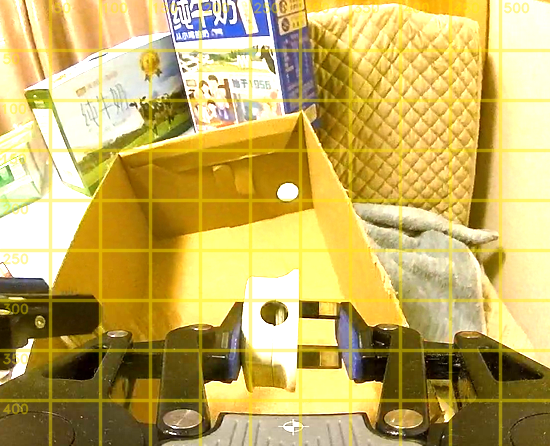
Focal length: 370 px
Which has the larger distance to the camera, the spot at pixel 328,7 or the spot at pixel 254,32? The spot at pixel 328,7.
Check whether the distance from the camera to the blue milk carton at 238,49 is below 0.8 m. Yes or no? Yes.
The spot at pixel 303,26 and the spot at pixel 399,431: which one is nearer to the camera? The spot at pixel 399,431.
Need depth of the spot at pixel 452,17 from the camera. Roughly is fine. 0.59 m.
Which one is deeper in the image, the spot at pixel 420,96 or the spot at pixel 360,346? The spot at pixel 420,96.
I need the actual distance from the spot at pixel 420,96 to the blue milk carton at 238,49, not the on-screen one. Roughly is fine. 0.36 m.
